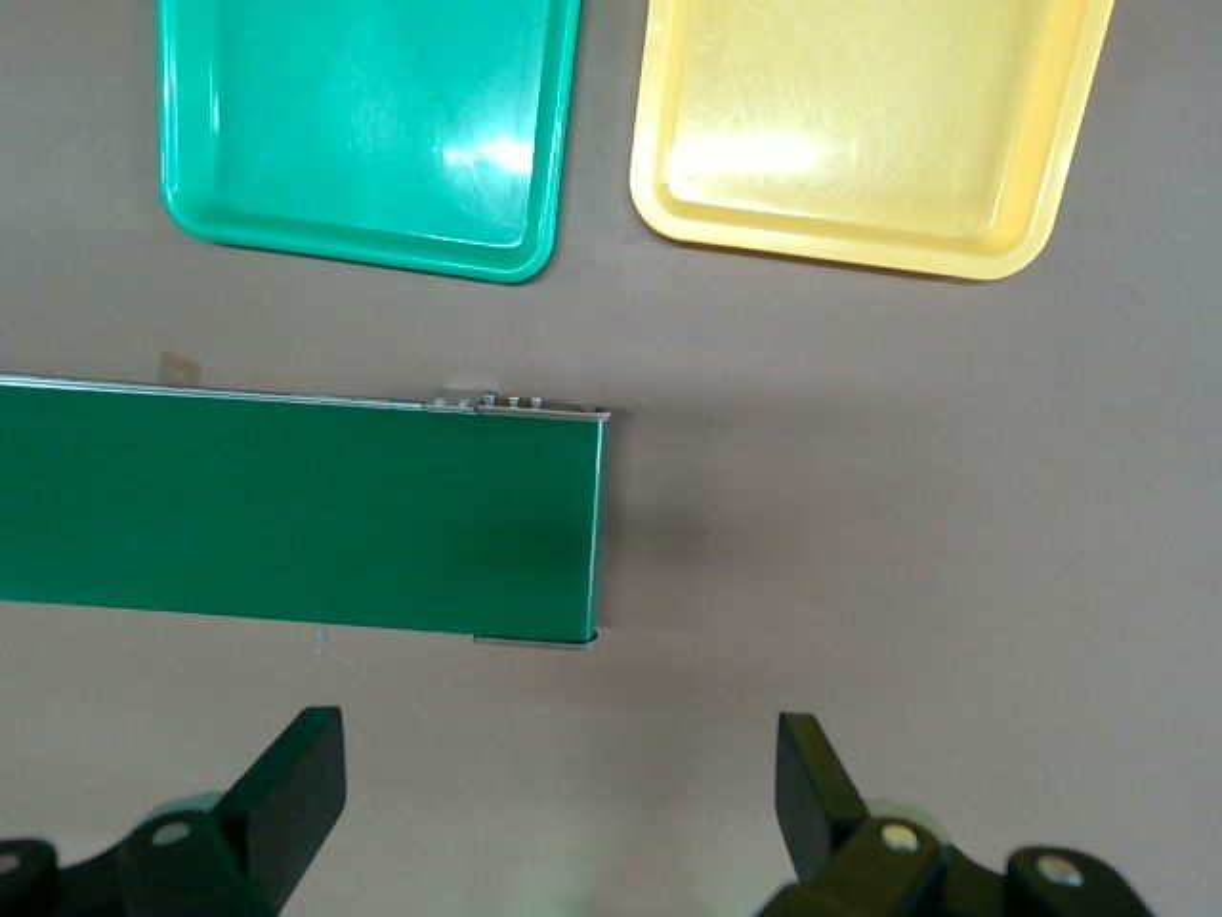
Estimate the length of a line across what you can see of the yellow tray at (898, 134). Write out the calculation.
Real size: about 26.7 cm
Edges: (636, 139), (1075, 139)
Size in the image = 1075 - 636 = 439 px
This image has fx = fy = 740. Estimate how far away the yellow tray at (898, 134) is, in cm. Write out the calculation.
Distance from the camera = focal length * real size / size in the image = 740 * 26.7 / 439 = 45.0 cm
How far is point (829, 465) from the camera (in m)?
0.524
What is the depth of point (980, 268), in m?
0.469
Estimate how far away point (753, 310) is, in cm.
49.8
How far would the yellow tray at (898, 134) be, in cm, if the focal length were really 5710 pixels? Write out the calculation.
Distance from the camera = focal length * real size / size in the image = 5710 * 26.7 / 439 = 347.3 cm
